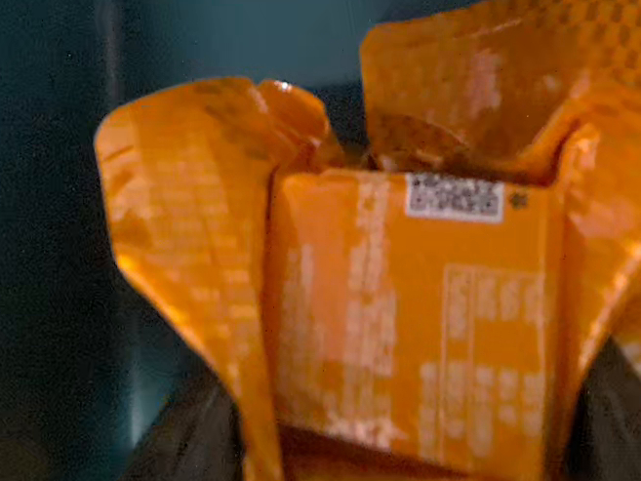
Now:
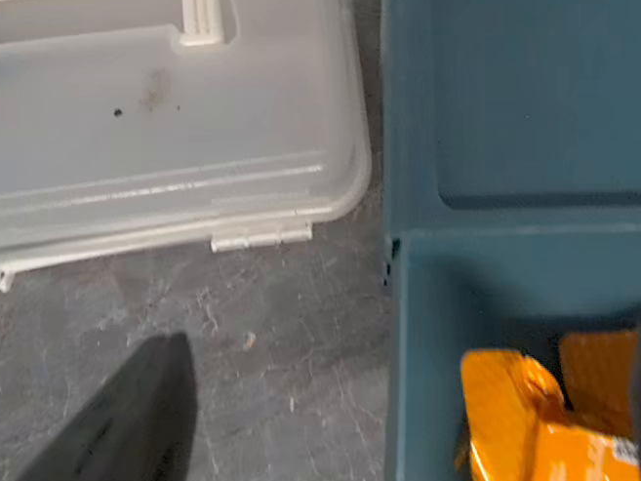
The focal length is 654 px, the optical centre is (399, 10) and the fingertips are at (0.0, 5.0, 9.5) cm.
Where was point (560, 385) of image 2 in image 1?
[336, 114]
